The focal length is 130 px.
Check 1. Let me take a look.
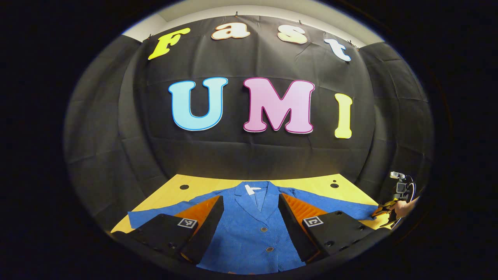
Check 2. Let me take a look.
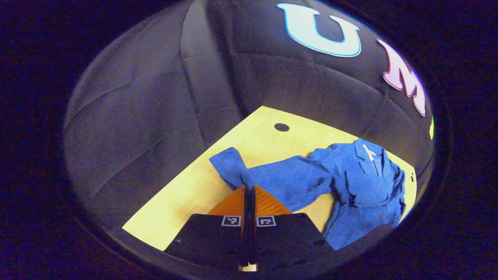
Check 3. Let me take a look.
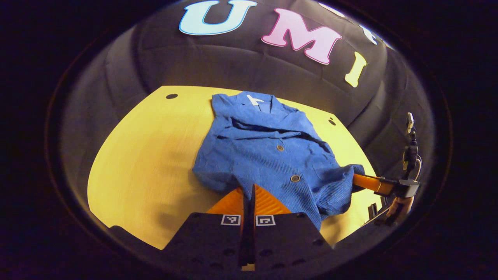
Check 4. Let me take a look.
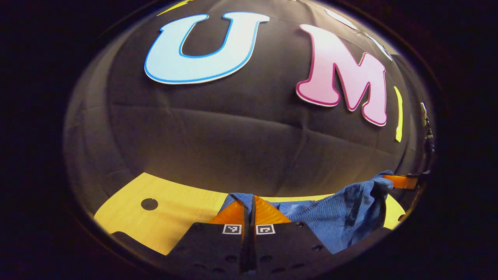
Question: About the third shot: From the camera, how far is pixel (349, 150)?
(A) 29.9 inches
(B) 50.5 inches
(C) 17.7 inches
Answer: (C) 17.7 inches

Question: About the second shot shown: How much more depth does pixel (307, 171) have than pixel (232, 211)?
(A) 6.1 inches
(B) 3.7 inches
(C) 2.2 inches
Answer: (A) 6.1 inches

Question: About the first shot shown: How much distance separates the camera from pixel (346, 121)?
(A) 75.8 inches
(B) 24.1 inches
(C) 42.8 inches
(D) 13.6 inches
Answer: (B) 24.1 inches

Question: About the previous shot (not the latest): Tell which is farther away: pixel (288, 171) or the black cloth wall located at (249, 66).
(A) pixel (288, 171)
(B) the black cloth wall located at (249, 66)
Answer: (B) the black cloth wall located at (249, 66)

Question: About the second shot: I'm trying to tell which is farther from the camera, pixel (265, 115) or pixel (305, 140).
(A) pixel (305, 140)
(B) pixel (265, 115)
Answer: (B) pixel (265, 115)

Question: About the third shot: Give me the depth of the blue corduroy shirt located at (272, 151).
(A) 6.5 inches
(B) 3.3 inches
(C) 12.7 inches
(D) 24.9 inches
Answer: (C) 12.7 inches

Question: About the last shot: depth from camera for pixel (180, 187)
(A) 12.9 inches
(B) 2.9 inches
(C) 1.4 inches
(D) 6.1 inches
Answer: (A) 12.9 inches

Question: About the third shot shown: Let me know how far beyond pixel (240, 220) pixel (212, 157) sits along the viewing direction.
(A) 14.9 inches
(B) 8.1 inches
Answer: (B) 8.1 inches

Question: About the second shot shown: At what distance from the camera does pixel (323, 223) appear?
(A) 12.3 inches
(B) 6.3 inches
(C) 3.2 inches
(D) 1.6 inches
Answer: (B) 6.3 inches

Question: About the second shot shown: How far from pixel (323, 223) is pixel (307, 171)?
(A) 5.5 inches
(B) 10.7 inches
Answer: (A) 5.5 inches

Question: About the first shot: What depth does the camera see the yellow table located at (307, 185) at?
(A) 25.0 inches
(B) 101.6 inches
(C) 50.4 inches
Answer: (A) 25.0 inches

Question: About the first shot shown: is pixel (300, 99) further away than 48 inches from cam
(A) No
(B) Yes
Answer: (A) No

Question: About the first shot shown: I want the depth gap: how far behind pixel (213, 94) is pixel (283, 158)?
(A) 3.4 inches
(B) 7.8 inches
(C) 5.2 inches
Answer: (C) 5.2 inches

